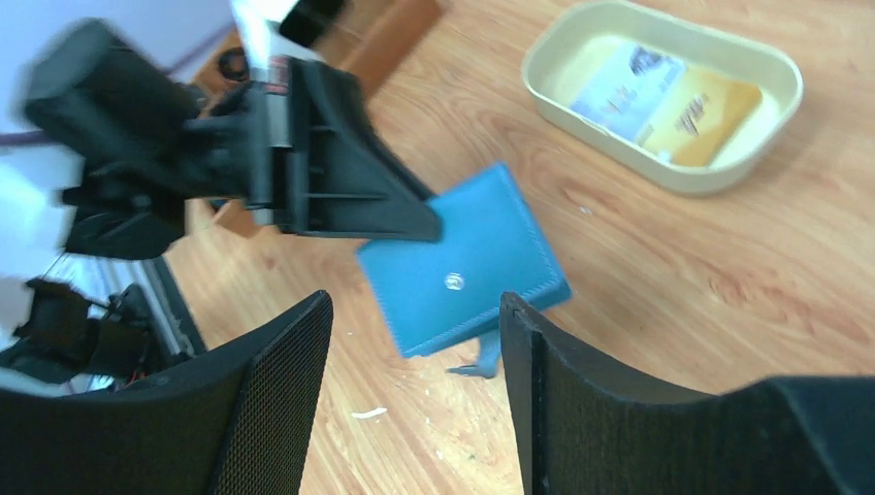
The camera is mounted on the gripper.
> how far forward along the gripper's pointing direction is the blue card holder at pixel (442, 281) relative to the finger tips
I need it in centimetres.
6.2 centimeters
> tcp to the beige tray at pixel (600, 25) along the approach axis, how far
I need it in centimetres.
31.9 centimeters
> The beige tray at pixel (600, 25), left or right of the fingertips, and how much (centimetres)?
right by 15.2 centimeters
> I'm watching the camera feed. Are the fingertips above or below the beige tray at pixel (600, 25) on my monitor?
below
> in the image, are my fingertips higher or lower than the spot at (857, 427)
higher
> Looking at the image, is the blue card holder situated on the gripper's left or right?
right
